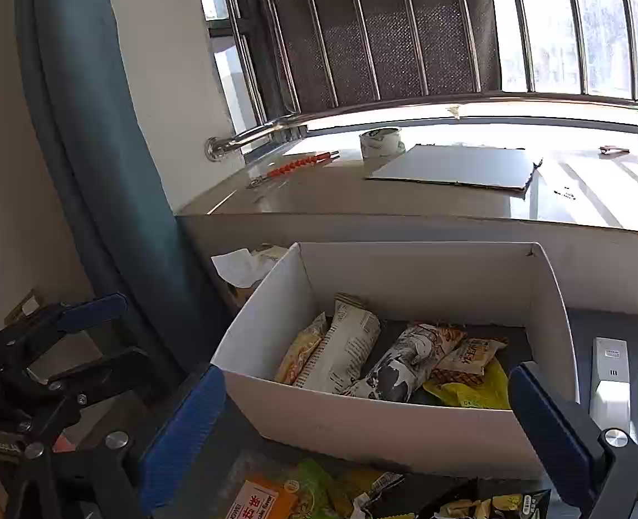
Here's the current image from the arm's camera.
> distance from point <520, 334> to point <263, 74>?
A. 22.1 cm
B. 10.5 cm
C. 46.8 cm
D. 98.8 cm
D.
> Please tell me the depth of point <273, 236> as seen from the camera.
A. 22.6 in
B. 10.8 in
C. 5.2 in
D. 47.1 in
A.
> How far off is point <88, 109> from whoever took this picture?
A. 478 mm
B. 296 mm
A.
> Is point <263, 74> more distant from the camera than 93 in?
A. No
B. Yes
A.
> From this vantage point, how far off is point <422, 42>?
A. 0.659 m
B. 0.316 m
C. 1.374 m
A.
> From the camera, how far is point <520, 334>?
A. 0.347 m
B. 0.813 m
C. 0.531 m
A.
